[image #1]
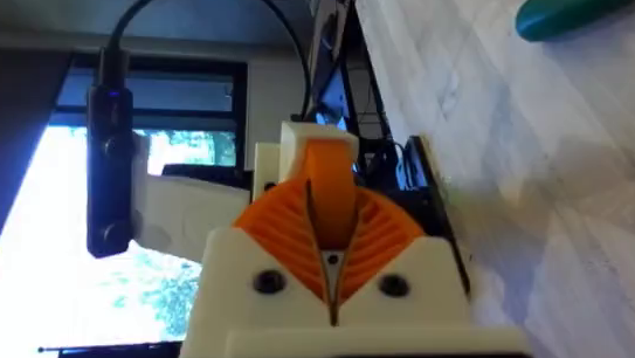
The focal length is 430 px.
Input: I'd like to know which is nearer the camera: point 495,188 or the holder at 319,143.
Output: The holder at 319,143
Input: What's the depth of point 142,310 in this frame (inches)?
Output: Approximately 99.3 inches
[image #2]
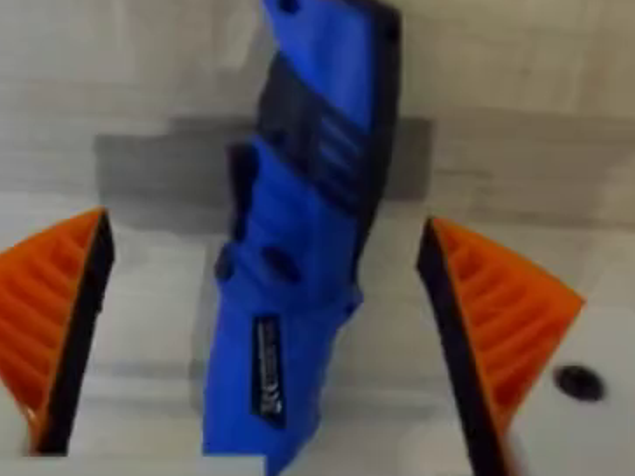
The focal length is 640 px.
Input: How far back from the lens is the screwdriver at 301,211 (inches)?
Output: Approximately 8.6 inches
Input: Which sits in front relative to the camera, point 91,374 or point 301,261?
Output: Point 301,261
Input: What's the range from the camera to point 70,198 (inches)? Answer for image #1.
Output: Approximately 110.7 inches
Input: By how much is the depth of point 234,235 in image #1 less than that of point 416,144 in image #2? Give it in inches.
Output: 3.6 inches
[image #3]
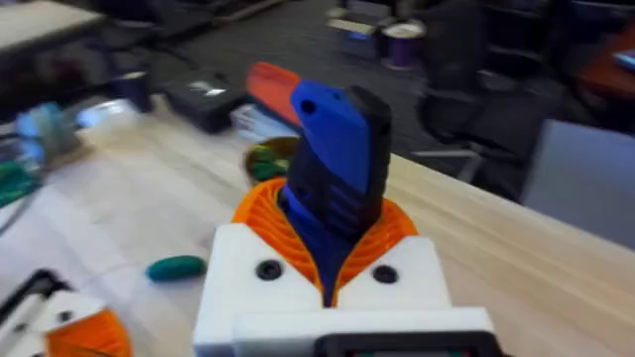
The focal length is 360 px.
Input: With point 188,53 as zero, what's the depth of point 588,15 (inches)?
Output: Approximately -78.8 inches
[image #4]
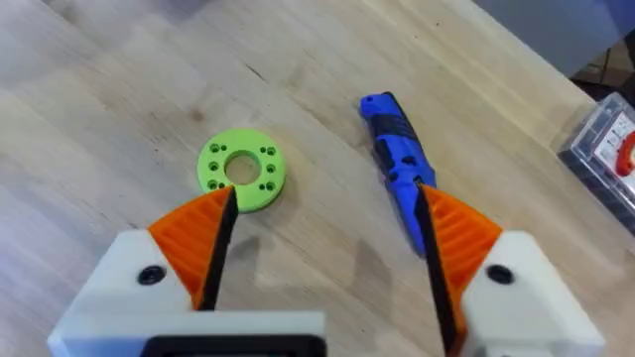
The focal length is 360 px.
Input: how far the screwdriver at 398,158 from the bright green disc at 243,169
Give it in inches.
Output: Approximately 6.7 inches
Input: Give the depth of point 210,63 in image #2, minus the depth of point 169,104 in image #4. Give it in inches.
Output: -6.3 inches
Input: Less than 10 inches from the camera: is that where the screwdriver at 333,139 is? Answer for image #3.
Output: Yes
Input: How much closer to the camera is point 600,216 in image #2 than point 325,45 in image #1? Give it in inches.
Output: 53.0 inches
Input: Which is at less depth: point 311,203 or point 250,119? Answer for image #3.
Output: Point 311,203
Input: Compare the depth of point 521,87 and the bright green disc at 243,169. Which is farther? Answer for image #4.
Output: Point 521,87
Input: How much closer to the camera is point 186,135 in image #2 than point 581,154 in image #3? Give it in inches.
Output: 44.7 inches
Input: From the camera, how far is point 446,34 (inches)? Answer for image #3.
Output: Approximately 63.3 inches
